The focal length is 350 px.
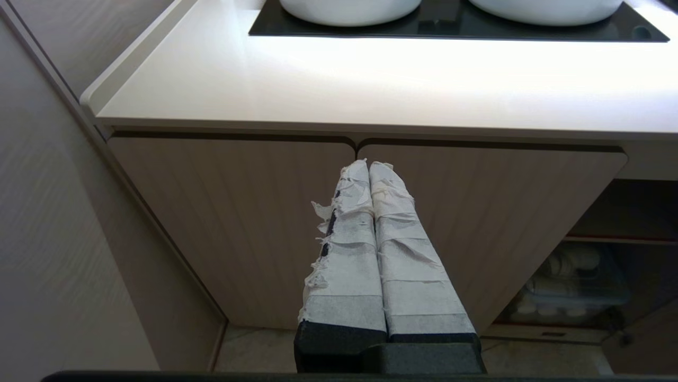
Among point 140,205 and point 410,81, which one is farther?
point 140,205

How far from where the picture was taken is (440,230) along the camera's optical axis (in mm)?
695

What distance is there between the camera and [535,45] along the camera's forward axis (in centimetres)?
66.7

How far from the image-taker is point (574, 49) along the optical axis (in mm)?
655

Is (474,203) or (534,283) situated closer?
(474,203)

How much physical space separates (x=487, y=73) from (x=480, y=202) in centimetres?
22.4

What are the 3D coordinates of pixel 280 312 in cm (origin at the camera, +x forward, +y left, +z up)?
(108.9, 18.4, -37.5)

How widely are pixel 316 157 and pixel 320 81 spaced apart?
13.4 centimetres

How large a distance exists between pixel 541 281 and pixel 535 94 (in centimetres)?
70.8

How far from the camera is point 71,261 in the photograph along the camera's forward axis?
587 millimetres

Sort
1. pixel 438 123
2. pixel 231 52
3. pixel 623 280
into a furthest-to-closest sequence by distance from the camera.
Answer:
pixel 623 280, pixel 231 52, pixel 438 123

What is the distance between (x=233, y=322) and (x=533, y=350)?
103.0 cm

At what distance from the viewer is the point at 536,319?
1140mm

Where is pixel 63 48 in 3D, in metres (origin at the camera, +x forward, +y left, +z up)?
(0.543, 0.429, 0.224)

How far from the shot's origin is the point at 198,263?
34.46 inches

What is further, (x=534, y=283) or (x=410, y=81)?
(x=534, y=283)

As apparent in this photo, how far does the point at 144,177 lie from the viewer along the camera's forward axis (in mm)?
628

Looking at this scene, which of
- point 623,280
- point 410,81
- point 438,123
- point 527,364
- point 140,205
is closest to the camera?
point 438,123

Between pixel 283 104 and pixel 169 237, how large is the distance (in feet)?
1.636

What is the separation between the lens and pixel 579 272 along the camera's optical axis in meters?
1.079

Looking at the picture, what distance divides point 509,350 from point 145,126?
1.267 metres

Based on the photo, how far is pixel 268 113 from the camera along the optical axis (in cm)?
53.2

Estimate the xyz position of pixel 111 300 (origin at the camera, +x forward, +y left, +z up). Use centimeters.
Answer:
(68.5, 44.9, -21.3)
